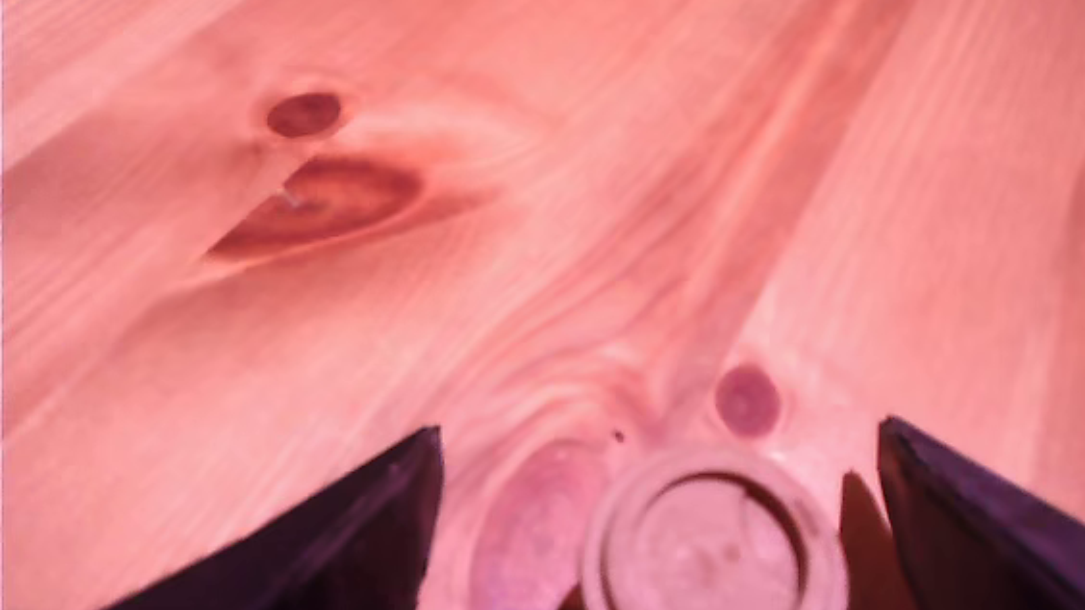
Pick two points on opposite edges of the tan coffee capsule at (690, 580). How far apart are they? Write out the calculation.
Actual size ≈ 2.9 cm
Opposite edges: (581, 580), (845, 580)
Size in pixels = 845 - 581 = 264 px
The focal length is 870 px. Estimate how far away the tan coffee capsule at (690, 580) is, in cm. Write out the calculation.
Depth = focal length × actual size / size in pixels = 870 × 2.9 / 264 = 9.6 cm
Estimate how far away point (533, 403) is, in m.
0.144
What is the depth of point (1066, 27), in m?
0.218
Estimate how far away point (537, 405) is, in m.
0.144
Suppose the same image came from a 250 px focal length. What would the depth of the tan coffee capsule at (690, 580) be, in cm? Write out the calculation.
Depth = focal length × actual size / size in pixels = 250 × 2.9 / 264 = 2.7 cm
